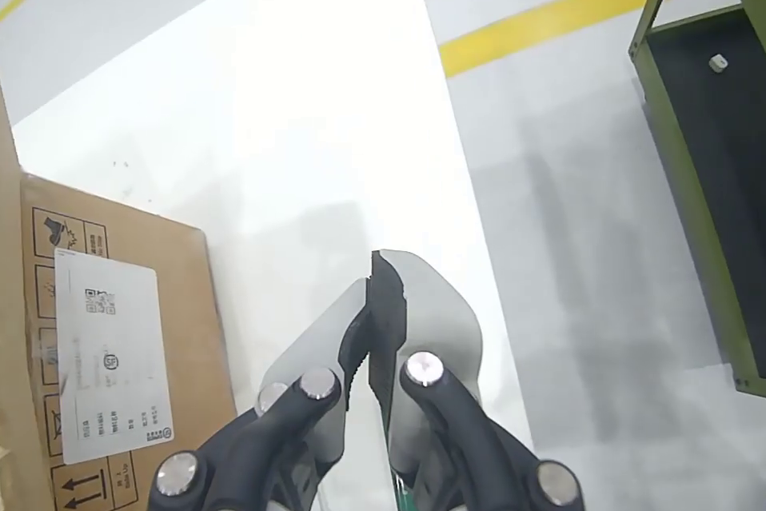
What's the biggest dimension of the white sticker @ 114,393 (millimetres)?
121
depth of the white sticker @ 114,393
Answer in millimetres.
228
